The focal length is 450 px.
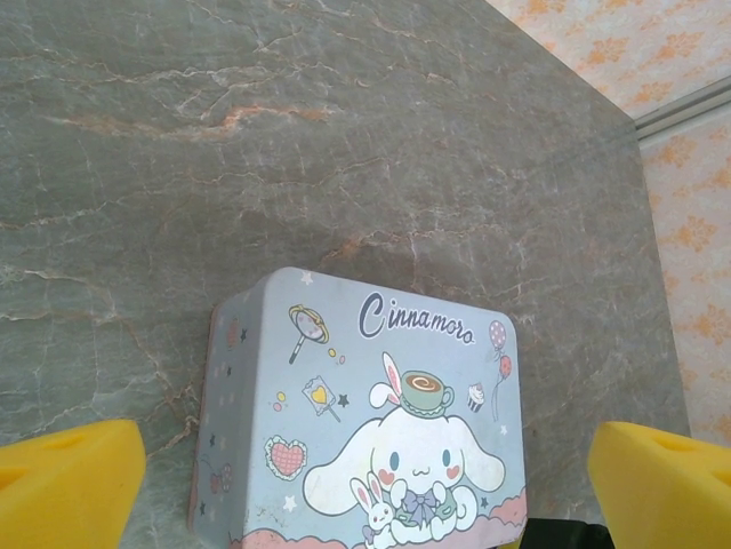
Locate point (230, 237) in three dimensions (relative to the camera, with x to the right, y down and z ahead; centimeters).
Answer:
(-7.7, -2.3, 26.5)

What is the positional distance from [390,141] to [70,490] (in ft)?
1.10

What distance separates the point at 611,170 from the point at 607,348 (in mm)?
266

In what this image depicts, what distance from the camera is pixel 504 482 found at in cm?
25.0

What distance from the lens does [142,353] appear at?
8.81 inches

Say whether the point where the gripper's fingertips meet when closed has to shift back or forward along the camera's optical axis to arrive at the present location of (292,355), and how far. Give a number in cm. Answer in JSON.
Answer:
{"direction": "forward", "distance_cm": 9.6}

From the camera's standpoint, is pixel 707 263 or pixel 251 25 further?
pixel 707 263

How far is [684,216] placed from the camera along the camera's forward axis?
0.70 metres

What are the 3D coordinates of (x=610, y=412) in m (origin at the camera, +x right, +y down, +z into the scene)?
(0.271, 0.148, 0.482)

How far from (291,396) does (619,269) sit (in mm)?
529

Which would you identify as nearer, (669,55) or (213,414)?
(213,414)

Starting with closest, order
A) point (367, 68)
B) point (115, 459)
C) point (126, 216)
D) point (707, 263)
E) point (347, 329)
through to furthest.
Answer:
point (115, 459) < point (347, 329) < point (126, 216) < point (367, 68) < point (707, 263)

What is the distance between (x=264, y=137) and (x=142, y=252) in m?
0.11

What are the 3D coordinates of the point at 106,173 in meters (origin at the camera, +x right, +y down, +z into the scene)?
(-0.132, -0.053, 0.232)

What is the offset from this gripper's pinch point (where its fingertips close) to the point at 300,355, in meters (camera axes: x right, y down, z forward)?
(-0.026, -0.001, 0.098)

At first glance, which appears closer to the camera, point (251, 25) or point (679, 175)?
point (251, 25)

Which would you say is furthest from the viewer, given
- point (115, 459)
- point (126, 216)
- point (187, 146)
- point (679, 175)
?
point (679, 175)

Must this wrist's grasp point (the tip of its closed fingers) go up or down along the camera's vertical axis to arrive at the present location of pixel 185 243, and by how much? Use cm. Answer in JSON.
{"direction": "up", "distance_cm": 5.3}

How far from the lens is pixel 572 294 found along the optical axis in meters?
0.49

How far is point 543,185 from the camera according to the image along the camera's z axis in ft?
1.64

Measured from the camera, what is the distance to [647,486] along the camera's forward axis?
7.6cm

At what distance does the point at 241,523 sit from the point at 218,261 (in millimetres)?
141

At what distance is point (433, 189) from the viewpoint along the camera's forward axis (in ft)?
1.26

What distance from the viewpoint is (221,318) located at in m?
0.23

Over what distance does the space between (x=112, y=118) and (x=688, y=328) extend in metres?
0.77

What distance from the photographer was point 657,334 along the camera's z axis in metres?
0.60

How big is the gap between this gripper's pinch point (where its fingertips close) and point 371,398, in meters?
0.12
